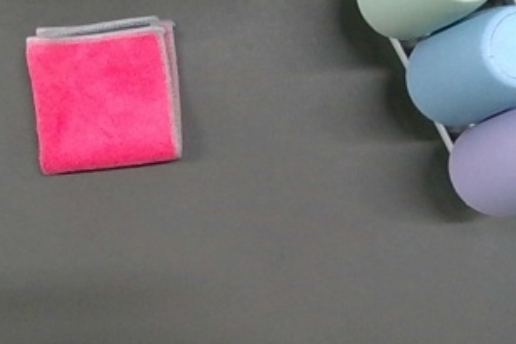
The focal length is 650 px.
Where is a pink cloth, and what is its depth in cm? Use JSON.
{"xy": [104, 78], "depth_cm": 54.1}
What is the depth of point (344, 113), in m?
0.558
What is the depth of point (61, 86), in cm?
54.2
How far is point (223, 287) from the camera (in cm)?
58.4
